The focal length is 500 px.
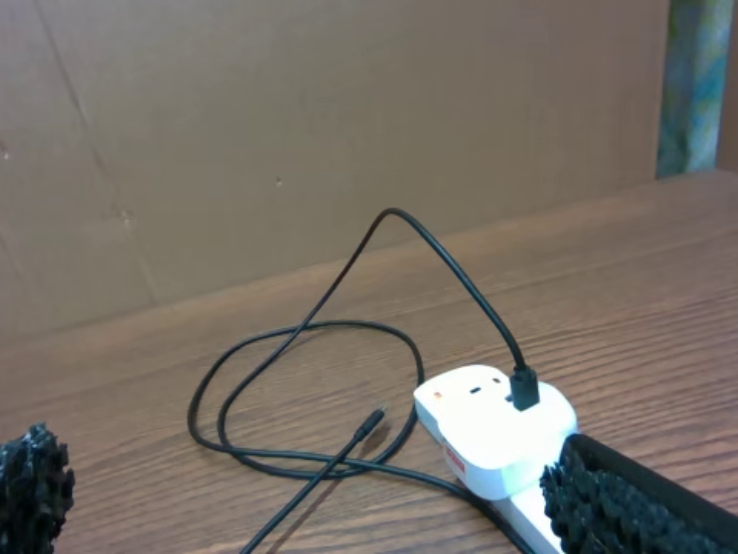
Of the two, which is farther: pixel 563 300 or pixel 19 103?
pixel 19 103

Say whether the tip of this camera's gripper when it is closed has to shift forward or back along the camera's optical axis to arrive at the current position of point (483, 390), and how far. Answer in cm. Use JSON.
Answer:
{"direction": "forward", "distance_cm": 20.3}

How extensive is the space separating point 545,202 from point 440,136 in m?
0.17

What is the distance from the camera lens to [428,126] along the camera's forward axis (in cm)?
60.2

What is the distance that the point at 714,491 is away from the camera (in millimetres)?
281

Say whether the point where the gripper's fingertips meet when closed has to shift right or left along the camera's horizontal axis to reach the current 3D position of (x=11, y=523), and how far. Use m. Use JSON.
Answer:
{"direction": "left", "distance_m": 0.046}

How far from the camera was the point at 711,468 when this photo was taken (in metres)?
0.29

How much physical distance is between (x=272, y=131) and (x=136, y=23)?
0.593 feet

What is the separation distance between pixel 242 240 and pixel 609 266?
0.41 metres

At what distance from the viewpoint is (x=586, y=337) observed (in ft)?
1.36

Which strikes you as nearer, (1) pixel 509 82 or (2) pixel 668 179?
(1) pixel 509 82

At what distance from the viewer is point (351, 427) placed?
1.204 feet

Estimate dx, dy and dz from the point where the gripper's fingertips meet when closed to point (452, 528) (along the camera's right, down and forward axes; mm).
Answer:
(56, 106, 189)

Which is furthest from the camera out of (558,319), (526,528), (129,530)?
(558,319)

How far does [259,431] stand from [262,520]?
8.3 centimetres

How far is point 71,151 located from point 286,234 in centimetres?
26.6

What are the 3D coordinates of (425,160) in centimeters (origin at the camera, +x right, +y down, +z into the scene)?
(6.7, -14.2, 61.8)

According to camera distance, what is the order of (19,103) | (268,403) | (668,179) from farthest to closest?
(668,179), (19,103), (268,403)

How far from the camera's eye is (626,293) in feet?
1.51

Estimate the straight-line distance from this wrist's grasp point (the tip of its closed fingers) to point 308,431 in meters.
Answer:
0.29

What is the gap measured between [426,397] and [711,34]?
0.58 meters

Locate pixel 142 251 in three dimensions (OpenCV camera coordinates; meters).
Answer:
(-0.282, -0.032, 0.594)

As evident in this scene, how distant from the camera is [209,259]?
24.19 inches

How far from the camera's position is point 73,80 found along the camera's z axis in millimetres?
509

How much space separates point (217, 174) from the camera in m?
0.58

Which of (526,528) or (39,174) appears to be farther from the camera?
(39,174)

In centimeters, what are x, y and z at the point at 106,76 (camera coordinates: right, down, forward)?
(-28.6, -21.9, 51.4)
